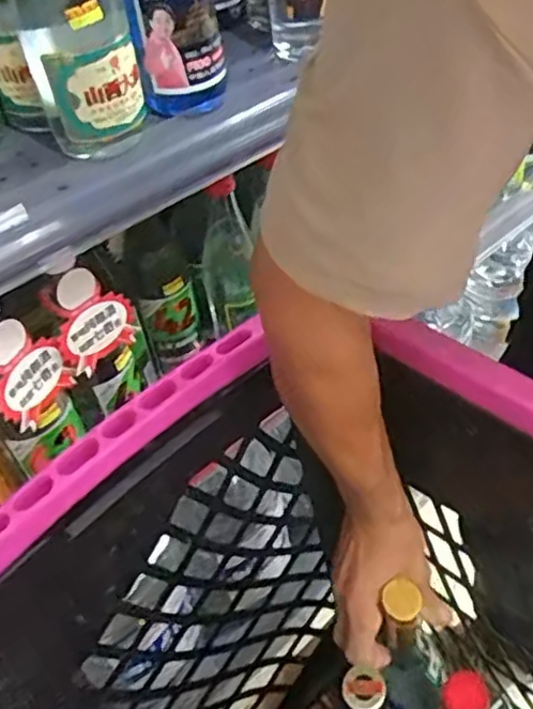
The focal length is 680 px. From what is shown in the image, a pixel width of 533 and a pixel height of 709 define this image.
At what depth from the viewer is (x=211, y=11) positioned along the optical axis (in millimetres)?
458

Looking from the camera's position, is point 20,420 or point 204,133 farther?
point 20,420

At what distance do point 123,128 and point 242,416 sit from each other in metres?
0.222

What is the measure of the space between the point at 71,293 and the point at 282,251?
279mm

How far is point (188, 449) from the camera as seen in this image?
0.490m

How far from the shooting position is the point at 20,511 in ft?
1.358

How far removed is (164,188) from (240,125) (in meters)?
0.080

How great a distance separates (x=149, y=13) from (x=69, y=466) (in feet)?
0.995

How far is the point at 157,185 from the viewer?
48.5cm

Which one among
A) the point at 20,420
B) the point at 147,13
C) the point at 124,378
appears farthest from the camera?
the point at 124,378

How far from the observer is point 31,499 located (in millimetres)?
419

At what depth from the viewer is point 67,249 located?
0.461 metres

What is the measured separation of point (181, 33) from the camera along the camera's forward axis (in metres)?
0.452

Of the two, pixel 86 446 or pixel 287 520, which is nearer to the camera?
pixel 86 446

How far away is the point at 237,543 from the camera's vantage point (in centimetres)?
56.9

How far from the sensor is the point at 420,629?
1.972ft

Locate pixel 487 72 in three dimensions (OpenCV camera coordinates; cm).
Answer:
(7.1, -9.0, 20.6)

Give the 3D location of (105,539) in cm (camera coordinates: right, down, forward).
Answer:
(-10.6, 12.0, 47.1)

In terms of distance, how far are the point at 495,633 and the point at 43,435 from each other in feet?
1.299

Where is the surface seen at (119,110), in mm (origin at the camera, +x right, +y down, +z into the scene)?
(-100, -166, 448)

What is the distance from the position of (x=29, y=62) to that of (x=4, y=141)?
6.3 cm

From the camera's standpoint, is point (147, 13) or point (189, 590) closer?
point (147, 13)

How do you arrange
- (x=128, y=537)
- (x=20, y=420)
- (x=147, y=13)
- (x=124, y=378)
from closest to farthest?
(x=147, y=13), (x=128, y=537), (x=20, y=420), (x=124, y=378)
